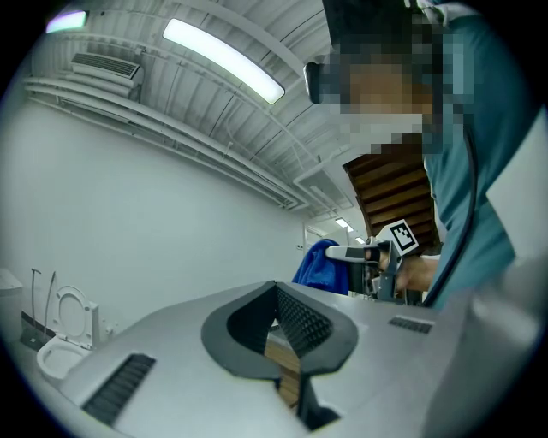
Question: Give the 3D distance separating pixel (x=222, y=245) and pixel (x=320, y=195). Tell me briefly.
Answer: About 1.82 m.

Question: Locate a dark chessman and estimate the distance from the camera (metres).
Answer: I can't see the dark chessman here.

Question: Of pixel (x=300, y=238) and pixel (x=178, y=162), which sits deeper in the scene? Answer in a sentence.
Answer: Pixel (x=300, y=238) lies farther out.

